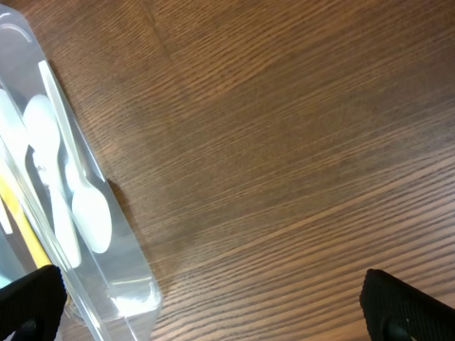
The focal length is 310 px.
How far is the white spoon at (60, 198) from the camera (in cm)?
28.5
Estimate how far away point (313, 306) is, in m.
0.267
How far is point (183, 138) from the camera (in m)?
0.250
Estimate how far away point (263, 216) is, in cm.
25.5
